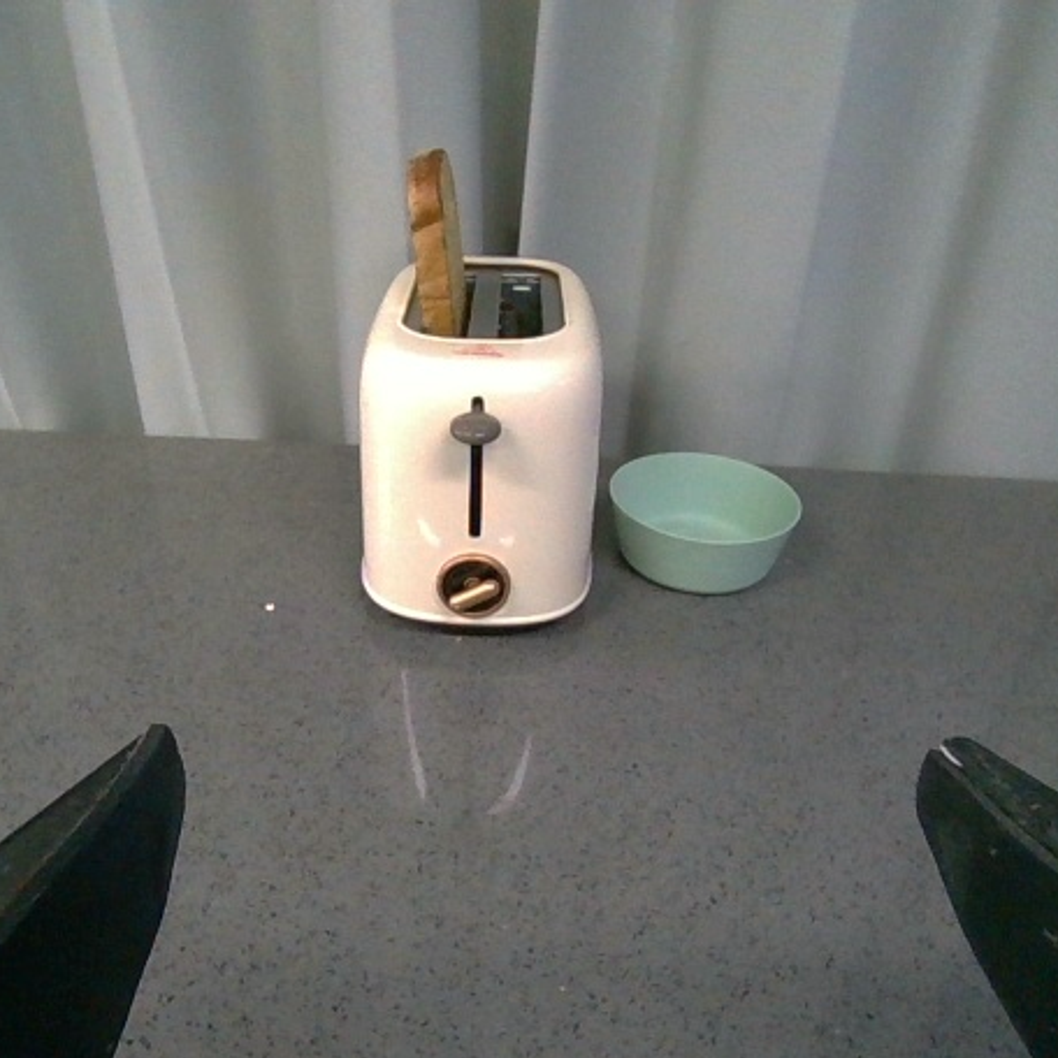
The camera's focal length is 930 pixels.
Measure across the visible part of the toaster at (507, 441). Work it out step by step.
Physical size ≈ 12.3 cm
Edge pixels: (360, 441), (597, 441)
Apparent size = 597 - 360 = 237 px
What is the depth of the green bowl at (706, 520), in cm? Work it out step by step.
Physical size ≈ 11.5 cm
Edge pixels: (616, 523), (796, 523)
Apparent size = 796 - 616 = 180 px
Depth = focal length · physical size / apparent size = 930 · 11.5 / 180 = 59.4 cm
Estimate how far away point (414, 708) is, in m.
0.481
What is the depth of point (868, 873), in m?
0.391
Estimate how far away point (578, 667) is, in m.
0.511
